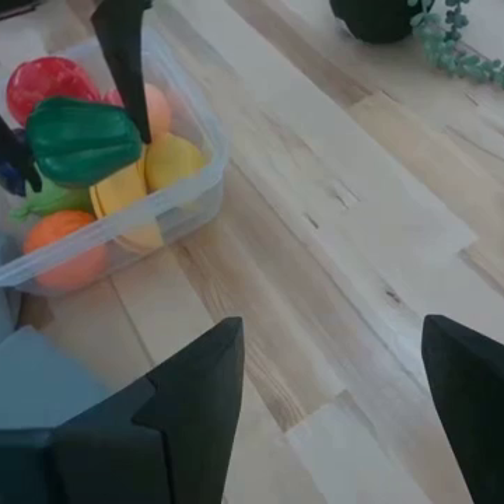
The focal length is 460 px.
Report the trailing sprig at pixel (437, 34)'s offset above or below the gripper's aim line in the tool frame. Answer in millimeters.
up 95

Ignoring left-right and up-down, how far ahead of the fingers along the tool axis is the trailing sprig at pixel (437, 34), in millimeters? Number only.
313

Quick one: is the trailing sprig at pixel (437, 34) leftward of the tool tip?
no

